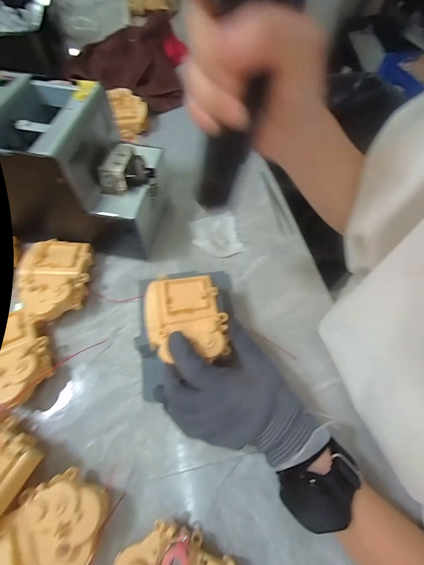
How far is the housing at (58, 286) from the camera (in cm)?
31.2
